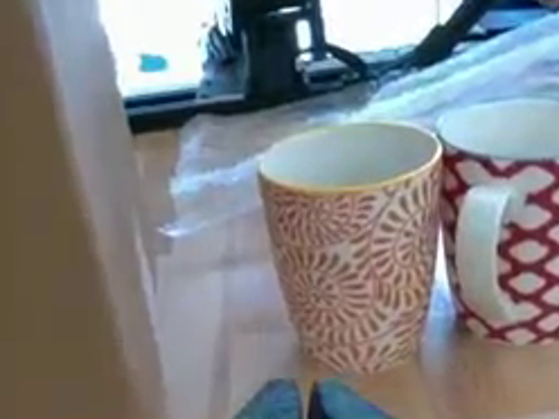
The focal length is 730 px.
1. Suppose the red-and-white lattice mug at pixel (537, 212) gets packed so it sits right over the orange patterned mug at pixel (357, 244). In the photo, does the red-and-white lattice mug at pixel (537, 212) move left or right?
left
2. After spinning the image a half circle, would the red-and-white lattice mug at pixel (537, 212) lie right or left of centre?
left
